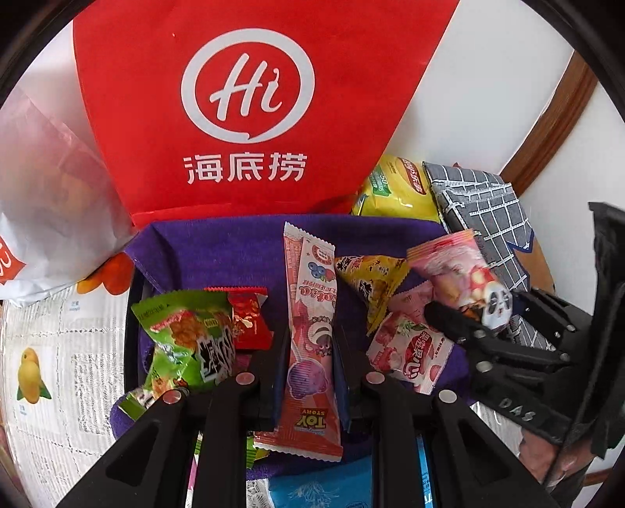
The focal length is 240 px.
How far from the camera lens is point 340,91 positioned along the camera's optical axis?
123 mm

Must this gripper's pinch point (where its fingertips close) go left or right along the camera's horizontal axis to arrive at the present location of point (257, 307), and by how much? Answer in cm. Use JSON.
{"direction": "left", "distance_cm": 3.8}

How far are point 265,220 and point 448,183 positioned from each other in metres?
0.266

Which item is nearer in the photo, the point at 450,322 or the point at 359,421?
the point at 359,421

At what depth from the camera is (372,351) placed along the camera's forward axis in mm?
194

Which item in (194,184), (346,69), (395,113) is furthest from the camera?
(194,184)

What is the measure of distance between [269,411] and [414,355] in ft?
0.504

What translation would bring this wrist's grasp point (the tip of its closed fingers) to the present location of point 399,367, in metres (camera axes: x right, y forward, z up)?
(0.076, 0.048, -0.045)

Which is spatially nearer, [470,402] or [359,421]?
[359,421]

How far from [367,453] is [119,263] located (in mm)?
280

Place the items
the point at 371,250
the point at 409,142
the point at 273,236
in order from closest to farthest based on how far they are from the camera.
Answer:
the point at 273,236 → the point at 371,250 → the point at 409,142

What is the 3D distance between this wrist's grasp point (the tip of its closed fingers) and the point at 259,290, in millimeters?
90

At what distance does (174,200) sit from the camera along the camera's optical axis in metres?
0.175

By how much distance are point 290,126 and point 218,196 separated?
0.086 metres

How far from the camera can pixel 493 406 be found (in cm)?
7.6

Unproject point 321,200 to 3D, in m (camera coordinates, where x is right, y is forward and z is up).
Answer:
(0.012, 0.215, 0.066)

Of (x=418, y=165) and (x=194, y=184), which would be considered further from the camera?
(x=418, y=165)

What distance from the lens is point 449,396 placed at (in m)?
0.062

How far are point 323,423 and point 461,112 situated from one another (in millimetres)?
420

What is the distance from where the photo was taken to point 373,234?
24.8cm

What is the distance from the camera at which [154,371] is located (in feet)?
0.237

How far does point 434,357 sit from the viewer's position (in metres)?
0.181

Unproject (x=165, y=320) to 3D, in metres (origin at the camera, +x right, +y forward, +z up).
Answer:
(-0.049, 0.071, -0.017)

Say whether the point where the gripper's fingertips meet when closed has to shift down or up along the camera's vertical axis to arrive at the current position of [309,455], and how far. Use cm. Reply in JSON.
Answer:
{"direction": "down", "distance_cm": 4.0}

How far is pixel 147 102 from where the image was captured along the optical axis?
0.095 m

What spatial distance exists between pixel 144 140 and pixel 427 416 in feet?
0.696

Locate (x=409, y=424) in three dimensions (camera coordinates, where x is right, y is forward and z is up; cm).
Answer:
(2.8, 5.4, -4.3)
